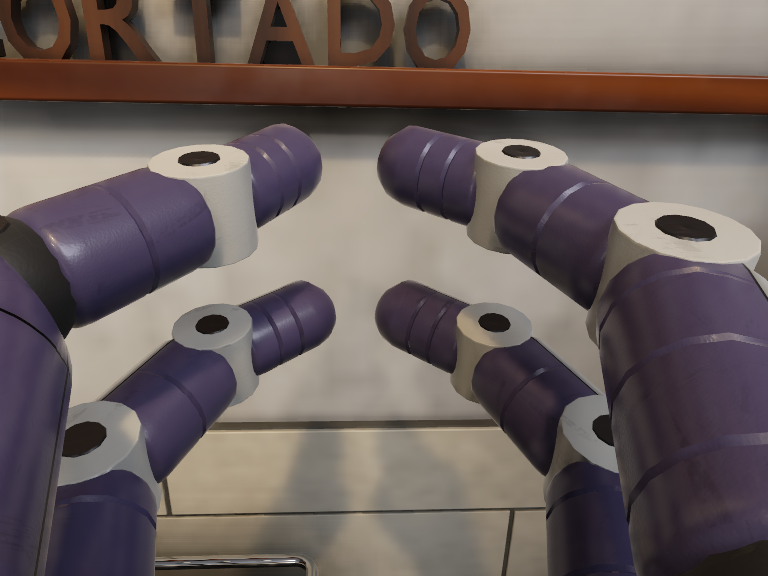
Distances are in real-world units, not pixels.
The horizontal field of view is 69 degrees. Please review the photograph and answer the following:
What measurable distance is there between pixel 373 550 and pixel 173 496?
15.4 centimetres

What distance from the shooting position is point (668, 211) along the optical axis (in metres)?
0.122

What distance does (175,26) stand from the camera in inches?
11.58

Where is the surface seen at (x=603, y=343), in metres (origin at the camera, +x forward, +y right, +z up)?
(0.104, 0.041, -0.010)

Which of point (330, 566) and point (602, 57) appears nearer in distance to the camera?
point (602, 57)

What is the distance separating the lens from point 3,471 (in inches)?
2.65

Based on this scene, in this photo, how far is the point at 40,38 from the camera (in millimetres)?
293

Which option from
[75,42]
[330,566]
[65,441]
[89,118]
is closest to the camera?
[65,441]

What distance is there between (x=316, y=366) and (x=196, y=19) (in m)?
0.215

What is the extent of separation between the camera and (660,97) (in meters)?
0.297

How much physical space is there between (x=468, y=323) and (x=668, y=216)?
81 millimetres

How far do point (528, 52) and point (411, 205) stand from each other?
18.1cm

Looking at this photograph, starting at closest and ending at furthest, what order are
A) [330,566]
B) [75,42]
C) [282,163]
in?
[282,163], [75,42], [330,566]

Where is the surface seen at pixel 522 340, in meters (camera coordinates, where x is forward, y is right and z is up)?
(0.180, 0.045, -0.017)

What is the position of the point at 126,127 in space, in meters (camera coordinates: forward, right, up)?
(0.312, -0.144, 0.090)

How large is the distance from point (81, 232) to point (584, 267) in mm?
108

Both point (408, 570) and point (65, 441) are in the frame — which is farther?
point (408, 570)

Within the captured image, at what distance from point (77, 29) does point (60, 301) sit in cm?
23.7

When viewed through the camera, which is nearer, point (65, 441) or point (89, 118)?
point (65, 441)

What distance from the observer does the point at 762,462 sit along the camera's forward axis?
0.207 ft

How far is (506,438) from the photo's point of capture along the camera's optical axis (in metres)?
0.393

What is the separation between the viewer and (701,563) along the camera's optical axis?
6.1 cm

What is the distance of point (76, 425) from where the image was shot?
0.143 metres
